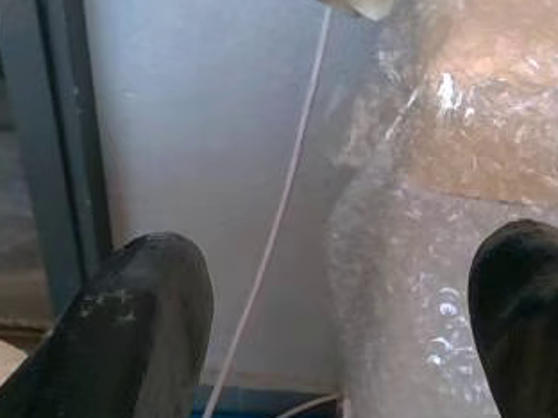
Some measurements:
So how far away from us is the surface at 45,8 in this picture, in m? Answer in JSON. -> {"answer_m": 0.747}
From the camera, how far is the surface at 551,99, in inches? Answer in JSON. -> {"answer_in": 8.8}
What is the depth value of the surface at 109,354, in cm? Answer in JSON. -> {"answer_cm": 6.9}
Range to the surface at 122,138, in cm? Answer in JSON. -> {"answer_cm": 84.9}
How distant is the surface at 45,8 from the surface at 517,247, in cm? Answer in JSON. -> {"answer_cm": 73.5}
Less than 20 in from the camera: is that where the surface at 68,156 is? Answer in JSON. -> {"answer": false}
